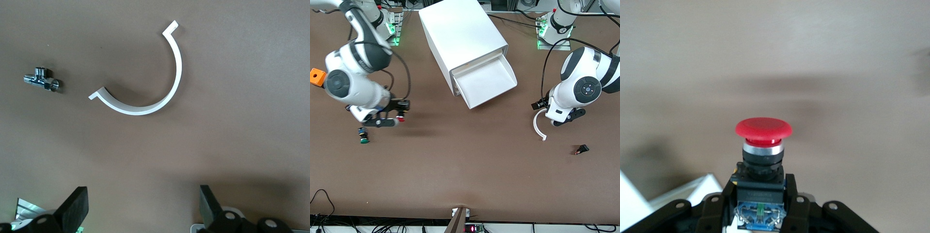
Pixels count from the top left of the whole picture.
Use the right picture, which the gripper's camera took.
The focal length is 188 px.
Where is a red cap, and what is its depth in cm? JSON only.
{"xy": [763, 129], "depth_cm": 12.4}
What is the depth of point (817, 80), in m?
0.343
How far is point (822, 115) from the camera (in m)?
0.362
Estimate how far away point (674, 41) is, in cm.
35.9
